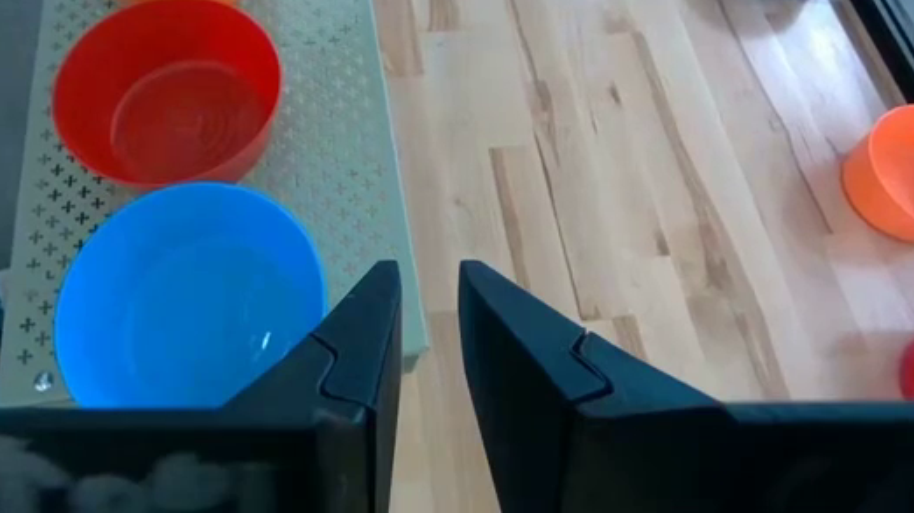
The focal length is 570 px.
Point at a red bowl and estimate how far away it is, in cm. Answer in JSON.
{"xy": [167, 98], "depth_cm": 34.4}
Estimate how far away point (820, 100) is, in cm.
52.8
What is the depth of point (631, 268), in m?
0.458
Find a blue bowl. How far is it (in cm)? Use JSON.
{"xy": [193, 295], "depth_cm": 29.0}
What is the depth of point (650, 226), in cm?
47.2
